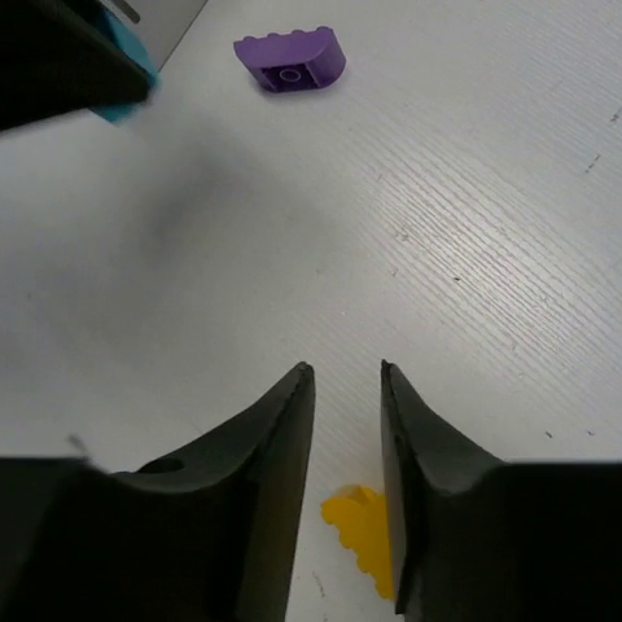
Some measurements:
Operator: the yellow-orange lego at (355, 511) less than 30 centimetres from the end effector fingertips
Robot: yes
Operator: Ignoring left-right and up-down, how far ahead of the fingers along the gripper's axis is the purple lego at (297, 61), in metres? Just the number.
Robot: 0.225
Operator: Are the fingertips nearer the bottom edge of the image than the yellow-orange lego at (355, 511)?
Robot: no
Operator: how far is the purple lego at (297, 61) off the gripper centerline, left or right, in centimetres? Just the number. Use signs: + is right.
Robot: -3.7
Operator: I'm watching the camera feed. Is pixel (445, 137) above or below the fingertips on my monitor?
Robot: above
